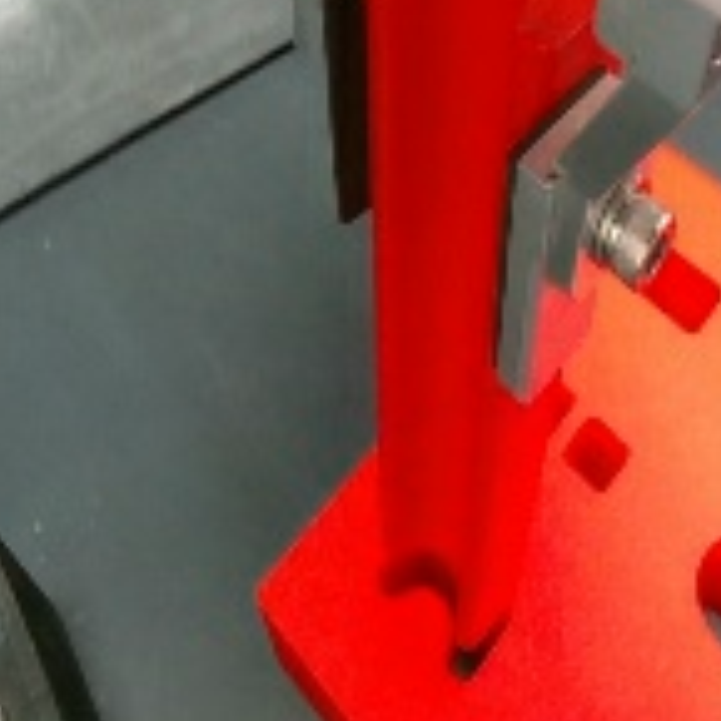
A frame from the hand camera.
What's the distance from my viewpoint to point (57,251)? 39.9 cm.
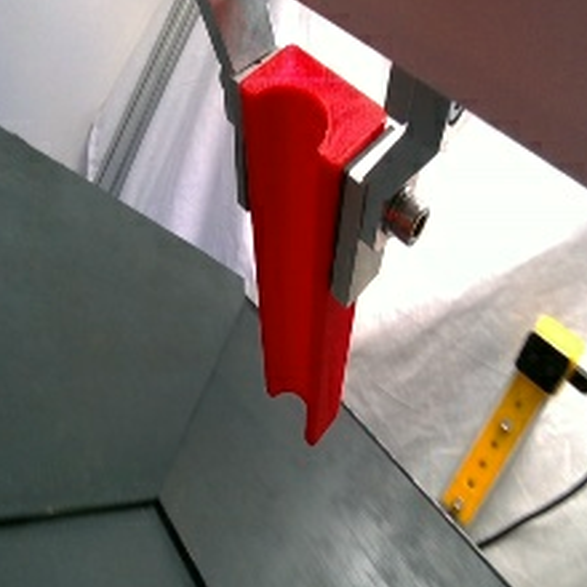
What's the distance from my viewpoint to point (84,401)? 32.8 cm.
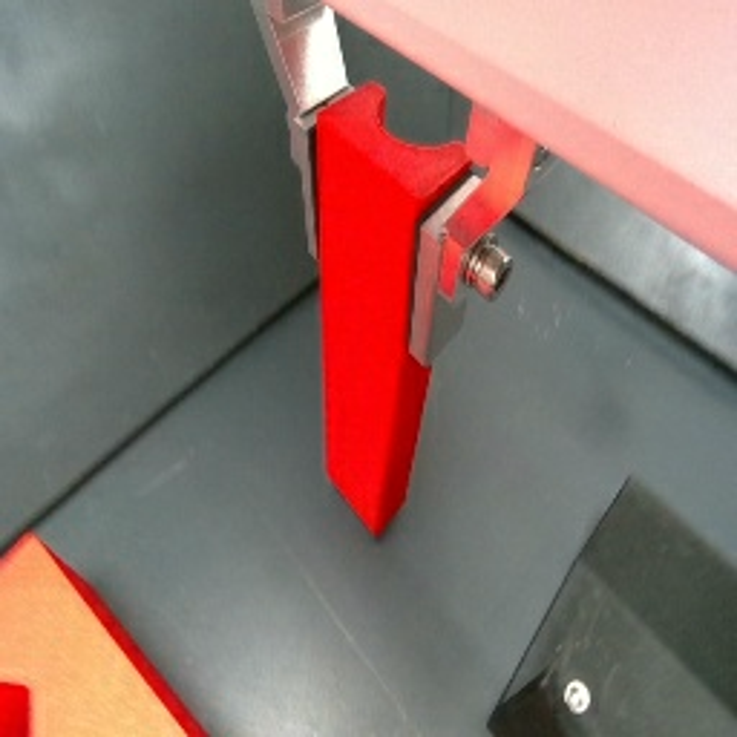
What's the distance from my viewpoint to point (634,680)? 19.9 cm.
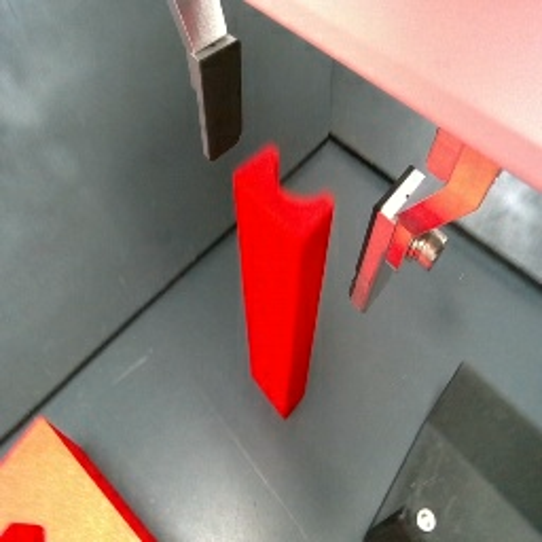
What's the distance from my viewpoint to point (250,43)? 32.3 cm.
